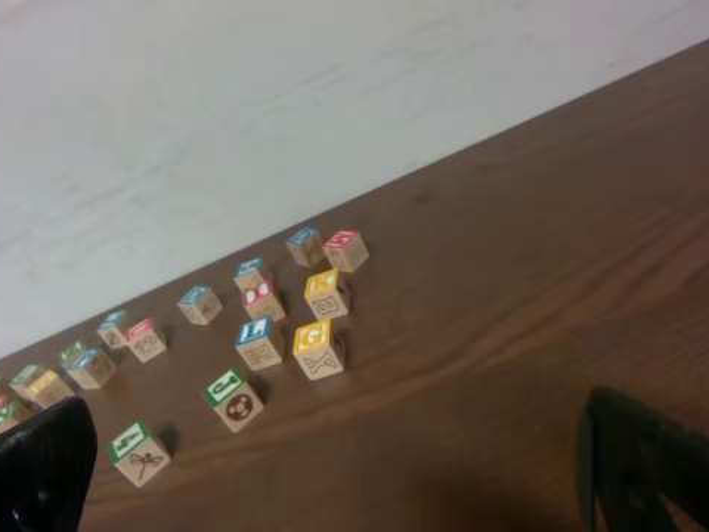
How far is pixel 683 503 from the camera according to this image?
0.072 m

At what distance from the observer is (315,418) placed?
0.337 m

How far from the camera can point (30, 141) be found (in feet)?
1.747

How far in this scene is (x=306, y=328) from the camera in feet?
1.227

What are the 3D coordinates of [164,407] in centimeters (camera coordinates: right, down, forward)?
(-16.9, 12.5, 41.7)

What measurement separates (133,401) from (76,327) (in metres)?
0.273

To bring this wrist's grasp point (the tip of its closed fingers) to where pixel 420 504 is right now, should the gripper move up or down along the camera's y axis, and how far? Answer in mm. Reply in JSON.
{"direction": "down", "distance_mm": 93}

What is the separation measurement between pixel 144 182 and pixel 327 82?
25.3 cm

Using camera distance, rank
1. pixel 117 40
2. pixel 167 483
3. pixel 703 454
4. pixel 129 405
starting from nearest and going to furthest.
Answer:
pixel 703 454
pixel 167 483
pixel 129 405
pixel 117 40

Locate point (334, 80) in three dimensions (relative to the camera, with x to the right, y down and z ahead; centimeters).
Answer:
(-2.4, -21.4, 55.2)

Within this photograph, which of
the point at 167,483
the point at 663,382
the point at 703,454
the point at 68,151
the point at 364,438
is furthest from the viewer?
the point at 68,151

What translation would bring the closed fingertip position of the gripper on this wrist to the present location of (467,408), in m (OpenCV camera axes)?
(0.074, 0.052, 0.201)

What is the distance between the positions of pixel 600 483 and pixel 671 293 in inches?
10.40

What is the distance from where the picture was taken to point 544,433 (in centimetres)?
26.4

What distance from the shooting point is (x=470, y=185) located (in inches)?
20.75

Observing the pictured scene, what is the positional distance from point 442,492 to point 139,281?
1.700 feet

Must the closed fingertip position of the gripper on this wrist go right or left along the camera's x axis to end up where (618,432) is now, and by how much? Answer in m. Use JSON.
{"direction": "right", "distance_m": 0.052}

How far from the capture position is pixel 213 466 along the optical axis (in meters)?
0.337

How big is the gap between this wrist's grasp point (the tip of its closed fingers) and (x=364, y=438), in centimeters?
22.6

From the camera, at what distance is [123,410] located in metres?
0.438

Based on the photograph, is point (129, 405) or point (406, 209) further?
point (406, 209)

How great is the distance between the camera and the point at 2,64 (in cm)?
49.4

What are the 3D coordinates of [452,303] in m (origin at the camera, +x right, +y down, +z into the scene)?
(0.076, 0.029, 0.380)

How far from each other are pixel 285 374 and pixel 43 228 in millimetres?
413

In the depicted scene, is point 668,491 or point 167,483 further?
point 167,483

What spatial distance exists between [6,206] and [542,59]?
67.3 cm

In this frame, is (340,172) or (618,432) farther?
(340,172)
